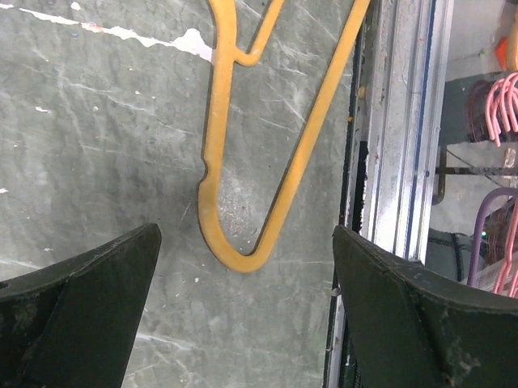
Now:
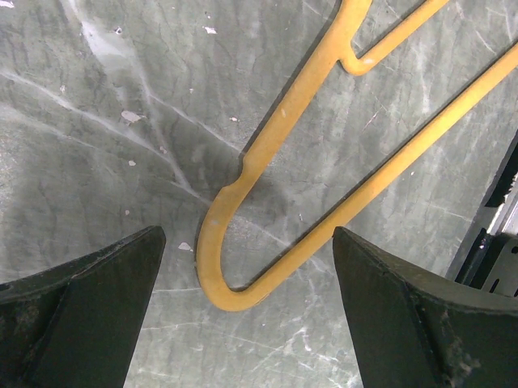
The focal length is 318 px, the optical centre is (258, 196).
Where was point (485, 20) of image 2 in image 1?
[265, 109]
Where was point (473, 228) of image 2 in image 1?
[341, 267]
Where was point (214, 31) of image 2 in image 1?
[4, 190]
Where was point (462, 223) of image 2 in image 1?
[324, 267]
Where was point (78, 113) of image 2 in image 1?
out of view
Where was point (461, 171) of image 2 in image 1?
[301, 225]
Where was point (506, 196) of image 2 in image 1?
[360, 231]
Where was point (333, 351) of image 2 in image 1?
out of view
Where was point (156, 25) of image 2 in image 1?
out of view
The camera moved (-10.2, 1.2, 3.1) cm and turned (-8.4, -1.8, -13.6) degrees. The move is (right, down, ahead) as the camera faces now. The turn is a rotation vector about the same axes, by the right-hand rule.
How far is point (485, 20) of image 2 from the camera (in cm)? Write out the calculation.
In image 1: (265, 109)
Lens distortion: small
Without the rotation = (265, 109) rotated by (8.4, 1.8, 13.6) degrees = (303, 62)
Shift in x = 303 - 485 = -182 px
Pixels from centre = 303 - 258 = 45 px
Depth = (focal length · move right - pixels from centre · move ahead) / shift = (318 · (-10.2) - 45 · 3.1) / (-182) = (-3243.6 - 139.5) / (-182) = -3383.1 / (-182) = 18.6 cm
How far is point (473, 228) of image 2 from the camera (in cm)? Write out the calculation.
In image 1: (341, 267)
Lens distortion: small
Without the rotation = (341, 267) rotated by (8.4, 1.8, 13.6) degrees = (336, 238)
Shift in x = 336 - 473 = -137 px
Pixels from centre = 336 - 258 = 78 px
Depth = (focal length · move right - pixels from centre · move ahead) / shift = (318 · (-10.2) - 78 · 3.1) / (-137) = (-3243.6 - 241.8) / (-137) = -3485.4 / (-137) = 25.4 cm
